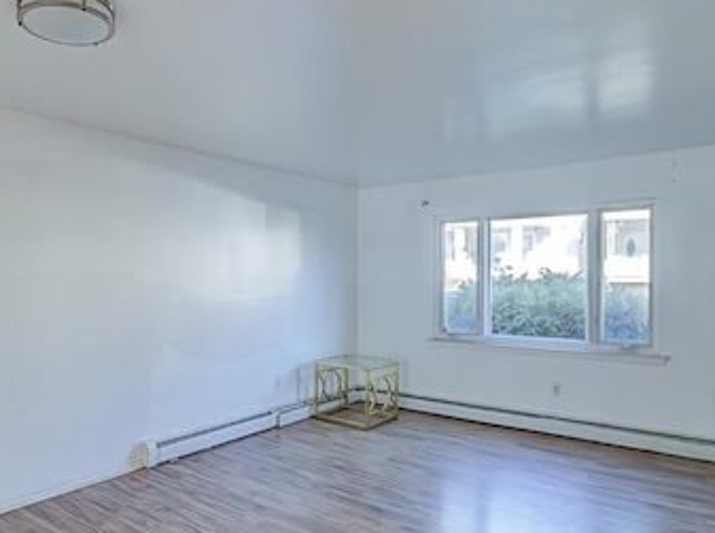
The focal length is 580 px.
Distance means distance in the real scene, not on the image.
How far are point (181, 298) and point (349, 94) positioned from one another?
1999mm

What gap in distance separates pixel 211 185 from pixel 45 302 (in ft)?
5.74

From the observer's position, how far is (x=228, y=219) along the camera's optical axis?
4.80 meters

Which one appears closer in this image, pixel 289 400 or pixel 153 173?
pixel 153 173

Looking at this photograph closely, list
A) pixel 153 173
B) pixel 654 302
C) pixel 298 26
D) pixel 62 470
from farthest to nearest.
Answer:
1. pixel 654 302
2. pixel 153 173
3. pixel 62 470
4. pixel 298 26

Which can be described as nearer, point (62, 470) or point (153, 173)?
point (62, 470)

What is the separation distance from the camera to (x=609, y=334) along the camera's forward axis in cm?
539

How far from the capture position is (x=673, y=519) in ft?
12.1

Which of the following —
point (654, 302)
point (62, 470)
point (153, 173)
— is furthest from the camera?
point (654, 302)

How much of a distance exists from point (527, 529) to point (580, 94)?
2379 mm

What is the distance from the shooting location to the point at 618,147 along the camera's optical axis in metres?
5.00

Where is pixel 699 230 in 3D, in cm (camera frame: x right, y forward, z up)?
(246, 507, 23)

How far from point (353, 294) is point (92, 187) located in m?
3.45

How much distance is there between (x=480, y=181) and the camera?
5954 millimetres

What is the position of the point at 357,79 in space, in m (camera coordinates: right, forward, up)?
(-0.03, 3.05, 0.91)

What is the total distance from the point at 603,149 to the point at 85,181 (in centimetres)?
386

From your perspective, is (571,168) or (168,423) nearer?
(168,423)

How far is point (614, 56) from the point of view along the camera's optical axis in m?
3.00

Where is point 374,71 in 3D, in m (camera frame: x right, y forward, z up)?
(0.05, 2.94, 0.91)

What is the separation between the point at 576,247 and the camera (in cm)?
559

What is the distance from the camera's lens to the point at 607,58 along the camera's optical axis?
3018mm

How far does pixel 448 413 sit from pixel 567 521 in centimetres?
244

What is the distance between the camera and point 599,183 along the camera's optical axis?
5.43 meters
